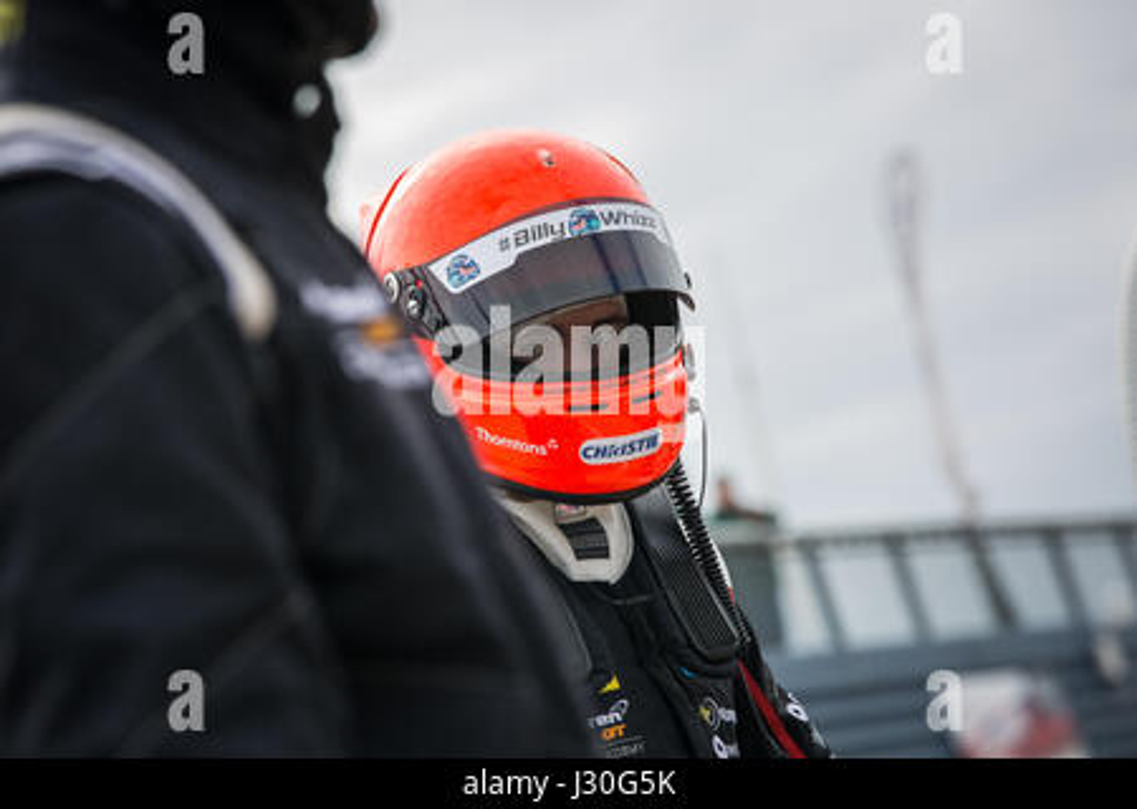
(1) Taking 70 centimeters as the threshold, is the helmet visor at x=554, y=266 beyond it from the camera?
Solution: yes
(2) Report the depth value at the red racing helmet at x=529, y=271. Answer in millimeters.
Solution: 1320 millimeters
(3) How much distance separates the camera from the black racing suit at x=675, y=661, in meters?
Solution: 1.199 meters
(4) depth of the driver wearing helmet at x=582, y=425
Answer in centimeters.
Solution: 132.6 centimeters
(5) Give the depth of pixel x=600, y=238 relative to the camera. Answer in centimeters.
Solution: 134.1 centimeters
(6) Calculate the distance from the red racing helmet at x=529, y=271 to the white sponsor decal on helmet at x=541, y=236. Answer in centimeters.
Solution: 3.3 centimeters
